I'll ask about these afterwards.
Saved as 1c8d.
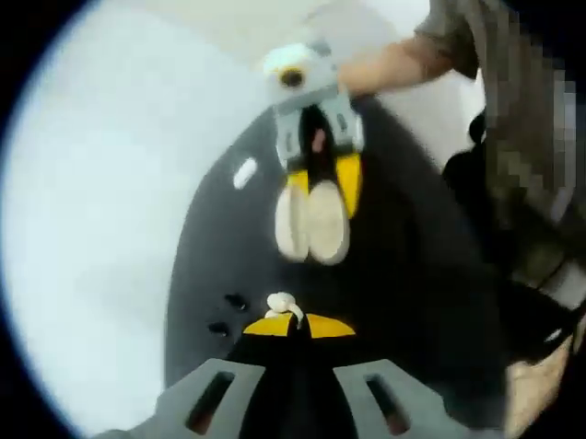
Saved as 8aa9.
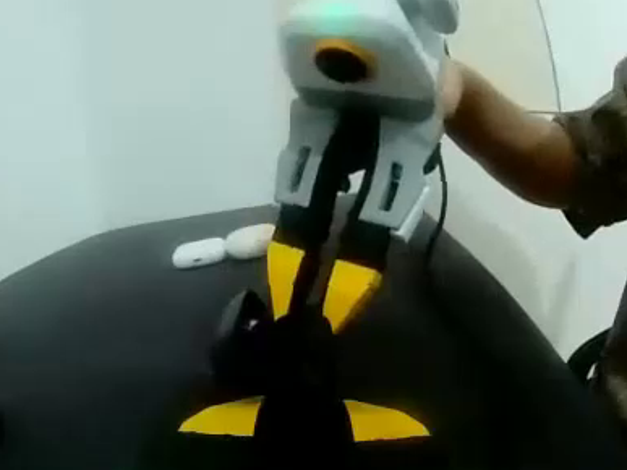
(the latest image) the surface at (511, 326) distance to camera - 16.1cm
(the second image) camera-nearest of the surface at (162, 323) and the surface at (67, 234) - the surface at (162, 323)
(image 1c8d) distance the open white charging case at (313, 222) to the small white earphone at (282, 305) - 6.7cm
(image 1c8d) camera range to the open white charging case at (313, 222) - 15.1cm
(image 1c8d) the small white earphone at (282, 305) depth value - 11.5cm
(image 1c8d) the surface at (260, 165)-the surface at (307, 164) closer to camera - the surface at (307, 164)
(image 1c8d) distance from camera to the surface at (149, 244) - 52.8cm
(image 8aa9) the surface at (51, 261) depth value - 48.2cm
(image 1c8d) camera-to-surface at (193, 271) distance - 38.8cm
